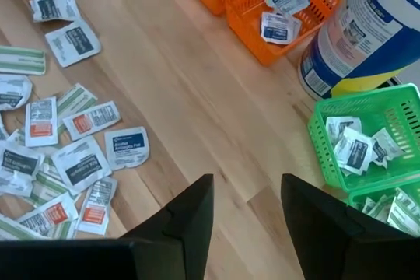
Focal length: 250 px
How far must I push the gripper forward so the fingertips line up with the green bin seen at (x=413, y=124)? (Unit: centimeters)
Still 22.9 cm.
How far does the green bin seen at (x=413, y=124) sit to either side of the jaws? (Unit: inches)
I'd say 9.6 in to the right.
